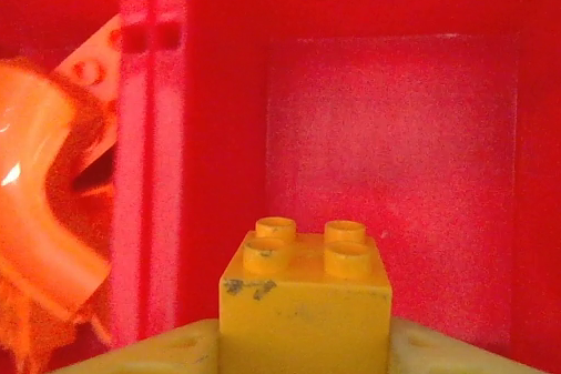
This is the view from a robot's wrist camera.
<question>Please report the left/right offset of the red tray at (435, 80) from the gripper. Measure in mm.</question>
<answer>Looks like 51mm to the right.</answer>
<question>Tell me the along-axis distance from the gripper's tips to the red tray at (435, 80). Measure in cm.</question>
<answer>I'd say 10.0cm.</answer>
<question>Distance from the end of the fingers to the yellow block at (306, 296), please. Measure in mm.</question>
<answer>I'd put it at 20mm.</answer>
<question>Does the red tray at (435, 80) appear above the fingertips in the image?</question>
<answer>Yes.</answer>
